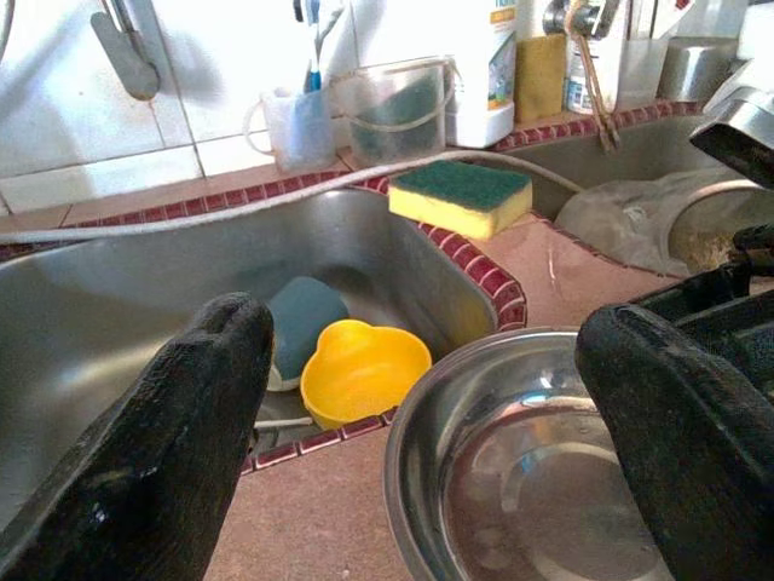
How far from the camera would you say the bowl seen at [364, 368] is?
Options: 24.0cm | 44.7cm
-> 44.7cm
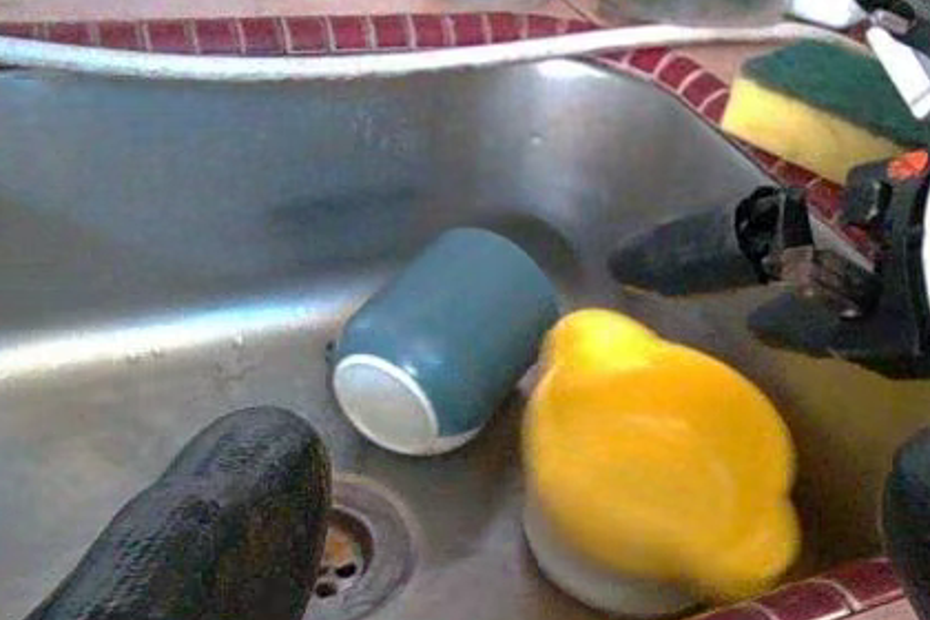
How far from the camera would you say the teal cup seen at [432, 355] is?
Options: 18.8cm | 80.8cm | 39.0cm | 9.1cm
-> 39.0cm
